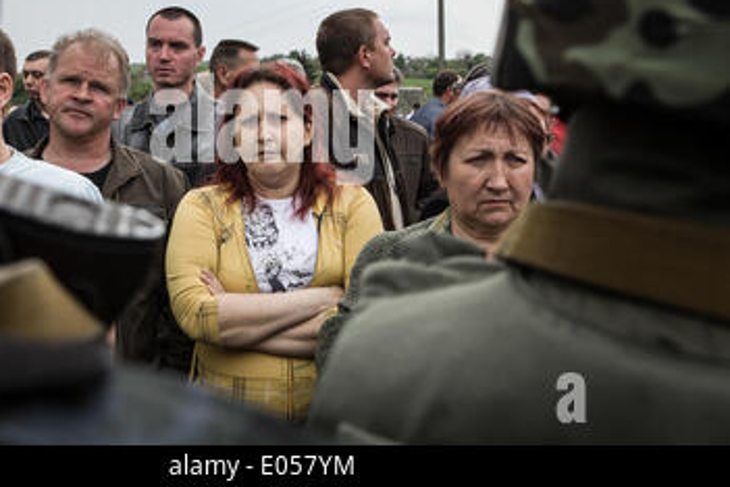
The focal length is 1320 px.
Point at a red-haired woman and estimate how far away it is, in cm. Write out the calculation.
Pixel: (263, 248)
Edge pixels: (250, 402), (279, 65)
Size in the image = sqrt((279 - 250)**2 + (402 - 65)**2) = 338 px
Actual size ~ 65.8 cm
Distance = focal length * actual size / size in the image = 1320 * 65.8 / 338 = 257.0 cm
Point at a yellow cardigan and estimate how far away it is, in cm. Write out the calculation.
Pixel: (236, 273)
Edge pixels: (217, 390), (344, 186)
Size in the image = sqrt((344 - 217)**2 + (390 - 186)**2) = 240 px
Actual size ~ 46.5 cm
Distance = focal length * actual size / size in the image = 1320 * 46.5 / 240 = 255.8 cm
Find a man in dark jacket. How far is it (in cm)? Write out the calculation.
Pixel: (115, 171)
Edge pixels: (73, 34), (173, 367)
Size in the image = sqrt((173 - 73)**2 + (367 - 34)**2) = 348 px
Actual size ~ 75.0 cm
Distance = focal length * actual size / size in the image = 1320 * 75.0 / 348 = 284.5 cm
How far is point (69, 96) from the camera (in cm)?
282.7
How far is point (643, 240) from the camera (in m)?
1.521
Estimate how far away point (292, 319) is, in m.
2.484
